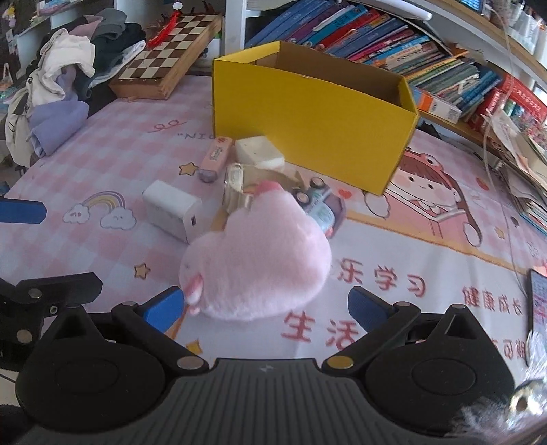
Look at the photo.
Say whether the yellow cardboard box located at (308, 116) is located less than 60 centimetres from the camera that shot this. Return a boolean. true
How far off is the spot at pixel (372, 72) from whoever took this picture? 34.8 centimetres
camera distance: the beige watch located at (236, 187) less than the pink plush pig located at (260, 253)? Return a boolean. false
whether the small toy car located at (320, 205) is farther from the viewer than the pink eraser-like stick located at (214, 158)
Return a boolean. false
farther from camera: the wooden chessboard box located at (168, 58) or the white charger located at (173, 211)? the wooden chessboard box
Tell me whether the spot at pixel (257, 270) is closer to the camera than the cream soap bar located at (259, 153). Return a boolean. true
